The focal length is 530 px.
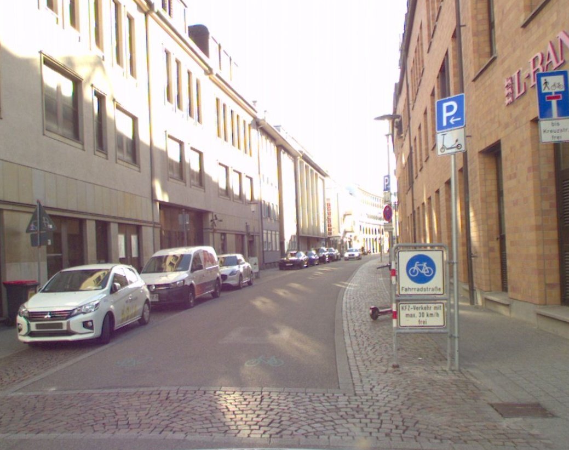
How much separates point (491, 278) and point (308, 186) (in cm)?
5383

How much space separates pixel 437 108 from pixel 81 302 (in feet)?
21.9

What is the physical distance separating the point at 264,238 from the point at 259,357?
3581 cm

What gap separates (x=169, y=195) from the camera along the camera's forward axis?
2409 centimetres

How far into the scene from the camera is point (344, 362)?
7.36 meters

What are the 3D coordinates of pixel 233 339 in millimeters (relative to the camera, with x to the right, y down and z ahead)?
(-948, 1970, 9156)

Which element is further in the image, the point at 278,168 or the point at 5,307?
the point at 278,168

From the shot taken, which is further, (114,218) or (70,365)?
(114,218)

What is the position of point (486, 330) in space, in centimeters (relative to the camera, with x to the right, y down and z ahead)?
(348, 184, 962)

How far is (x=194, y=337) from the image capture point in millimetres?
9504

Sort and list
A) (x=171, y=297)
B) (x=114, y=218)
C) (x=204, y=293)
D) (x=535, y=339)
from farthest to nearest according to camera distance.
(x=114, y=218), (x=204, y=293), (x=171, y=297), (x=535, y=339)

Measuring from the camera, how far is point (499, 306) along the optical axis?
11669 mm

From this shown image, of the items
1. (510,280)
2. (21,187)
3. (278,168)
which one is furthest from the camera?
(278,168)

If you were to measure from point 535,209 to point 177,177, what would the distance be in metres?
18.5

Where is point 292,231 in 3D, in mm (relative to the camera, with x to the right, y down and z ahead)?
(463, 717, 55251)

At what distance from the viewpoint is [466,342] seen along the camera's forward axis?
870 cm

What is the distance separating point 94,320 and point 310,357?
4.09m

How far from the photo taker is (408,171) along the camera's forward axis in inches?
1462

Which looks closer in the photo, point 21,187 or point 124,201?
point 21,187

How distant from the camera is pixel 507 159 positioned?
35.6 feet

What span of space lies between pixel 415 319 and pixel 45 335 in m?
6.31

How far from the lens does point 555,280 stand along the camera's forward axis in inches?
376

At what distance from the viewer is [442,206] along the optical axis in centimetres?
1973
